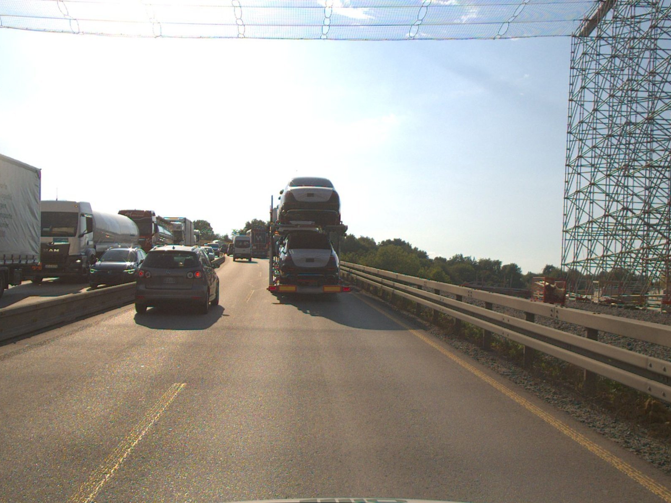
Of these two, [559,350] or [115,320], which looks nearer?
[559,350]

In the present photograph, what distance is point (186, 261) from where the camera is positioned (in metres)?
15.2

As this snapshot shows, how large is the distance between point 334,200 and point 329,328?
703cm

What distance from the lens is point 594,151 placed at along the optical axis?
38.1 metres

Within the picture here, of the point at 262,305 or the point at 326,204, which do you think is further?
the point at 326,204

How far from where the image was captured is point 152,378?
809 centimetres

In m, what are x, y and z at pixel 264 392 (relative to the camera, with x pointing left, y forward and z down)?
(0.78, 7.38, 1.47)

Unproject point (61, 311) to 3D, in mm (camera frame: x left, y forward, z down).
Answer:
(5639, 13779, 1176)

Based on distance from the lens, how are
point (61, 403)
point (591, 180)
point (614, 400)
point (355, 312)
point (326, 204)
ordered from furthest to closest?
point (591, 180) → point (326, 204) → point (355, 312) → point (614, 400) → point (61, 403)

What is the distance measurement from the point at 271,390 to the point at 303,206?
1311 cm

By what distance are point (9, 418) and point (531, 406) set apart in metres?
4.99

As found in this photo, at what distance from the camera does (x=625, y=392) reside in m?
6.29

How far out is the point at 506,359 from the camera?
10.3 m

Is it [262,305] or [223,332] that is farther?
[262,305]

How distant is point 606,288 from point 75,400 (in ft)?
108

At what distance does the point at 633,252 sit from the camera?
32744 millimetres

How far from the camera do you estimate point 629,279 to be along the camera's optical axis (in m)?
38.4

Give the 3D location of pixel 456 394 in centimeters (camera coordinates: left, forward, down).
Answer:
(-133, 750, 150)

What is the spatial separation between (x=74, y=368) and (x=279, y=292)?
11807 mm

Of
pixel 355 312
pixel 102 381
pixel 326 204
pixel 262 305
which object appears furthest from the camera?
pixel 326 204

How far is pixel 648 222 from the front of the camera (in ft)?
107

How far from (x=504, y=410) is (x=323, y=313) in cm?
1039

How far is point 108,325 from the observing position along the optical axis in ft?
44.5
